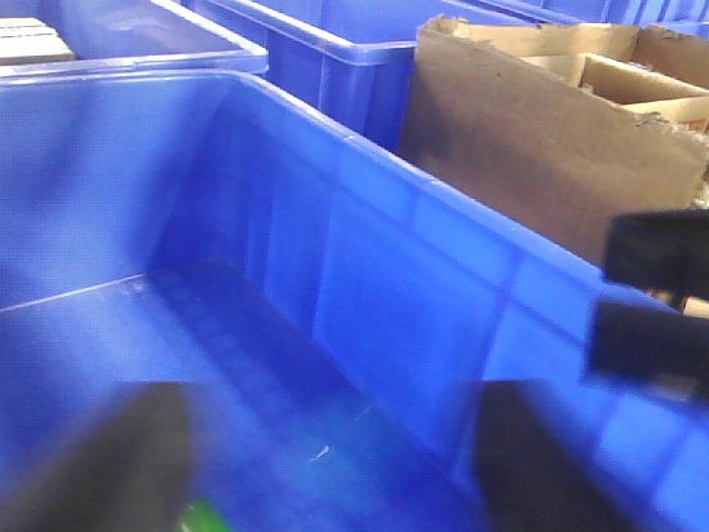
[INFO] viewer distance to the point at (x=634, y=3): 776 millimeters.
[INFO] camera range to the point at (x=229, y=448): 365 millimeters.
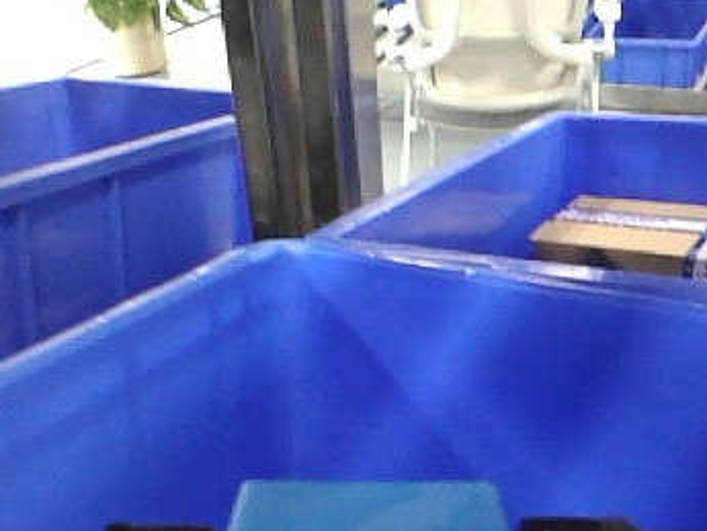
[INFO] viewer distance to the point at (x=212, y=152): 826 millimeters.
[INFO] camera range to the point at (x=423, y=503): 106 millimeters.
